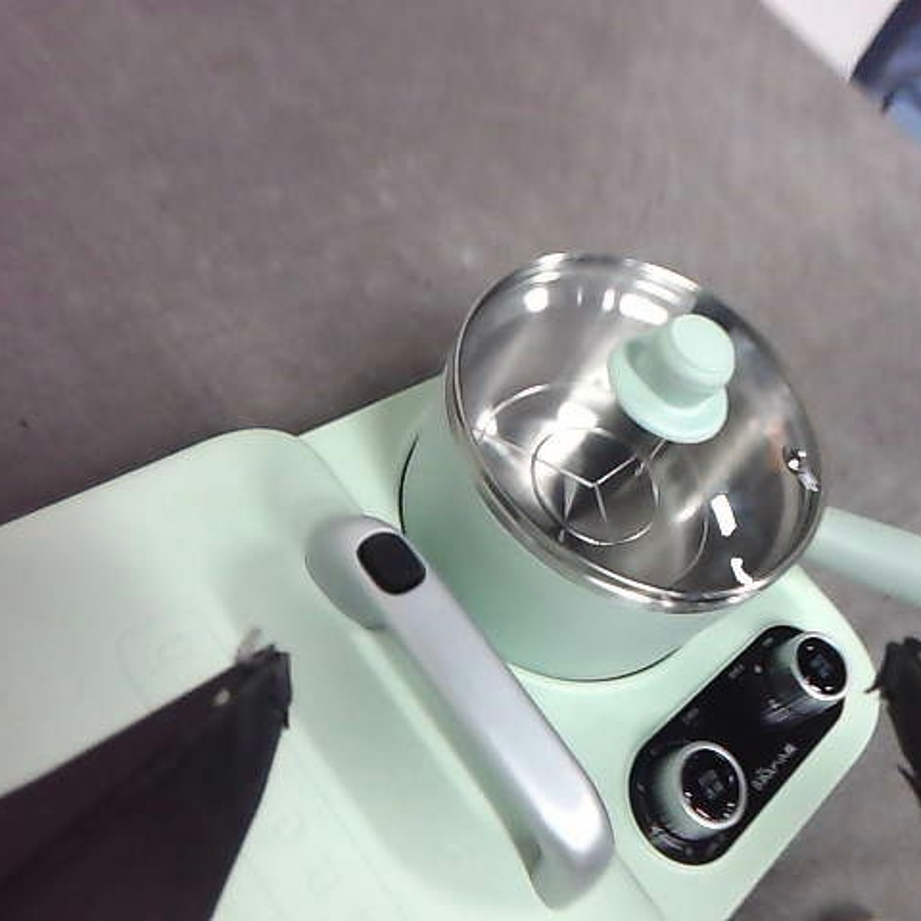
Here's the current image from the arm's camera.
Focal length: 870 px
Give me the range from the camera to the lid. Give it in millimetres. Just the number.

331

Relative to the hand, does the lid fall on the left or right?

right

